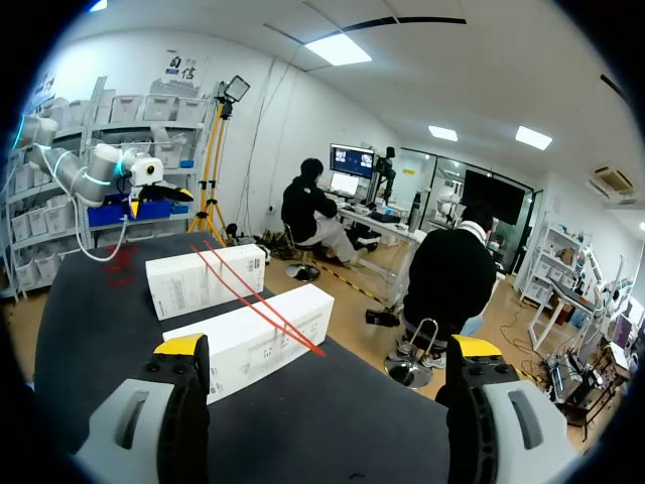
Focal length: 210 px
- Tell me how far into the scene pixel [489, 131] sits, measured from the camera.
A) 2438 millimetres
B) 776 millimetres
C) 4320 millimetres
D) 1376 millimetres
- A
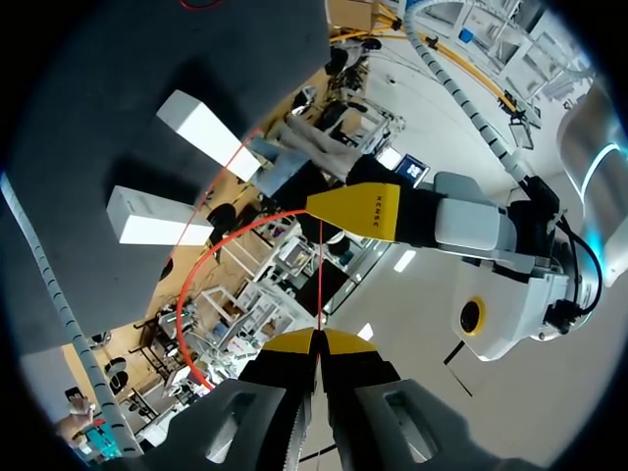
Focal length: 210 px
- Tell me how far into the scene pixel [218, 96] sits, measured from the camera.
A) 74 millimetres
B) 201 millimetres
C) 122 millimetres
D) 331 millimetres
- D
